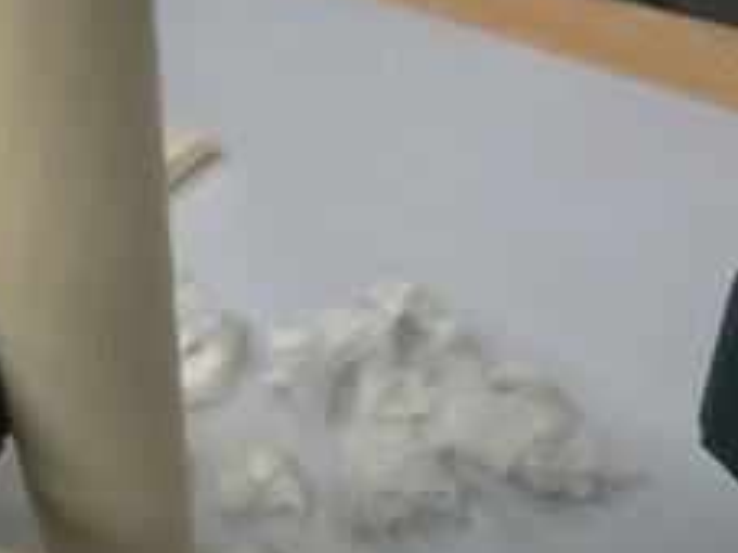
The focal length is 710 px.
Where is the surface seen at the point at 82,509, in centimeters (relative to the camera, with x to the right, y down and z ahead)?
(-3.3, 2.7, 7.9)

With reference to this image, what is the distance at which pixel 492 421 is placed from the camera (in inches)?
10.32

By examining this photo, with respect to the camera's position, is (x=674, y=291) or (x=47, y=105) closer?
(x=47, y=105)

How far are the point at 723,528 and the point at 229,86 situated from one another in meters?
0.338

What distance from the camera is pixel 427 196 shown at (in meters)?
0.344

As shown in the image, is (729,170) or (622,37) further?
(622,37)

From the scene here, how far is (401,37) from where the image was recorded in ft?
1.440

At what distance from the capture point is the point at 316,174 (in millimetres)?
364

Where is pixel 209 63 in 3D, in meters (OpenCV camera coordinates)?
(-0.104, -0.139, 0.448)

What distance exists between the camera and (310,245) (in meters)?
0.332

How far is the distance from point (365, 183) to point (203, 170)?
0.092 metres

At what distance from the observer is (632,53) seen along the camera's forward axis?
433 millimetres

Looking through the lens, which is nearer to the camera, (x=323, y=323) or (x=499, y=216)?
(x=323, y=323)

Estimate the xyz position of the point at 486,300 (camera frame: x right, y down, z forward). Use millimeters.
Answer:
(47, 10, 300)

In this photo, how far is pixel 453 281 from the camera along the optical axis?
30.9 cm

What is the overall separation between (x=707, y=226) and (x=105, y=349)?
0.296m

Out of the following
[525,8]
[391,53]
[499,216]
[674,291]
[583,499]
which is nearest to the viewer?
[583,499]

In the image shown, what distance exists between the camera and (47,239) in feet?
0.210

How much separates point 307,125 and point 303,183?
0.159 ft

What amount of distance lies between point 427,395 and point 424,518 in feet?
0.150

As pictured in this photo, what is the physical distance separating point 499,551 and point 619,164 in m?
0.193

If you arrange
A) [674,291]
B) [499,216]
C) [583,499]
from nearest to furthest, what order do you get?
1. [583,499]
2. [674,291]
3. [499,216]

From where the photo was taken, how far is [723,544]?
9.06 inches
